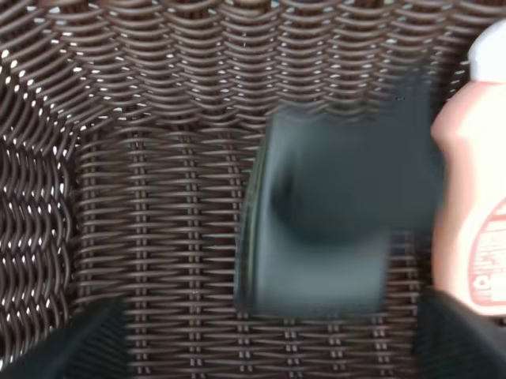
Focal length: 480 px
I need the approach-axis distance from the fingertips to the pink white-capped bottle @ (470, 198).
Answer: 2.0 inches
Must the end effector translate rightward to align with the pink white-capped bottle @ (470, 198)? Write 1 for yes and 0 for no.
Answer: 1
